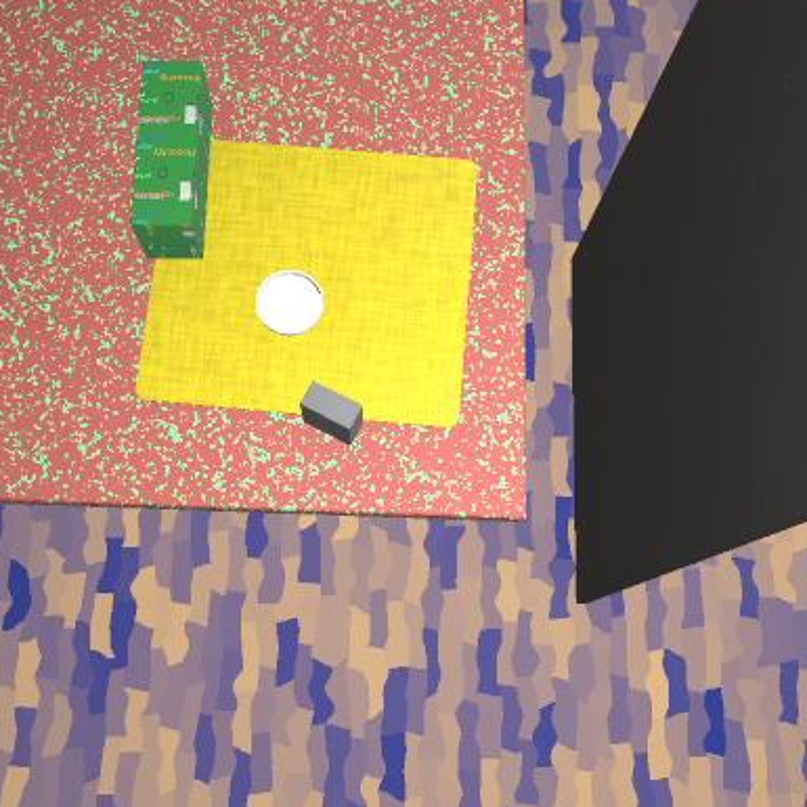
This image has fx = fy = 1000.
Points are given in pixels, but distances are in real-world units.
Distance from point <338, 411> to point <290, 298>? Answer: around 180 millimeters
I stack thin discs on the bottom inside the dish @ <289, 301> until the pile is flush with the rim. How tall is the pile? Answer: around 11 millimeters
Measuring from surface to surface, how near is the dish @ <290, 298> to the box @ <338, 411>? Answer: around 78 millimeters
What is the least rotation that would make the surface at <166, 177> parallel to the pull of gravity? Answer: around 90 degrees
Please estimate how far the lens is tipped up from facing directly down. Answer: around 16 degrees
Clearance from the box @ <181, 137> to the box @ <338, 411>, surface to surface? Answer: around 217 millimeters
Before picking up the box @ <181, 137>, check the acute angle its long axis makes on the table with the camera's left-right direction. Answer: around 90 degrees
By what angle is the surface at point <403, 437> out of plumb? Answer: around 89 degrees
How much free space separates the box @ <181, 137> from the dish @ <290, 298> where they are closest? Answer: around 80 millimeters
